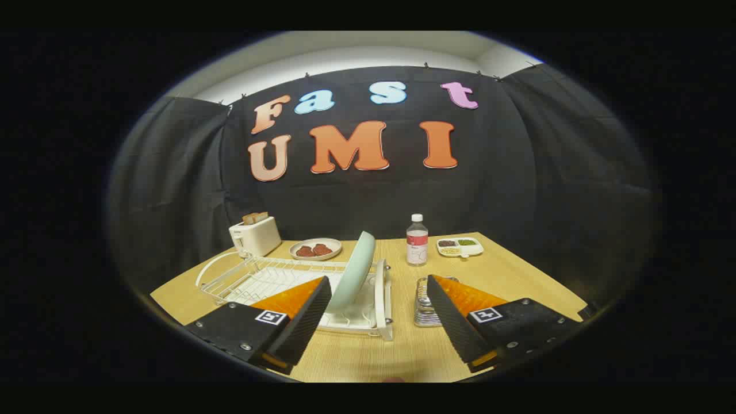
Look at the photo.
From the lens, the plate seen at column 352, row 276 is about 9 inches away.
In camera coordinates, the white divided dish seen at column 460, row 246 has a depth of 23 inches.
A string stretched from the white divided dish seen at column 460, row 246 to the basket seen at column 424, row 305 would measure 16 inches.
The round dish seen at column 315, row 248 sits 27 inches from the camera.
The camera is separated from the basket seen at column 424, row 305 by 10 inches.
